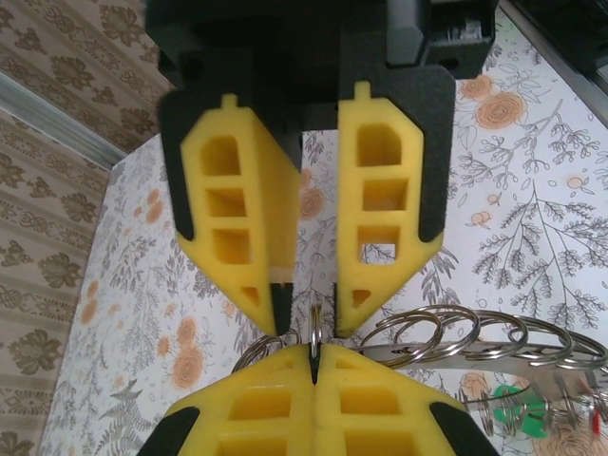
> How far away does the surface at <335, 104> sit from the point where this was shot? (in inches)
Approximately 5.1 in.
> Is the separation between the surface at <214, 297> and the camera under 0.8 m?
yes
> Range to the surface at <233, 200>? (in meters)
Estimated at 0.104 m.
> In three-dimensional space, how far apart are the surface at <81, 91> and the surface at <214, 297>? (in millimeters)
I get 542 mm.
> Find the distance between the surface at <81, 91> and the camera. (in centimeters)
69.7 cm.
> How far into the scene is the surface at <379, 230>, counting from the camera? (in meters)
Somewhere near 0.092 m.
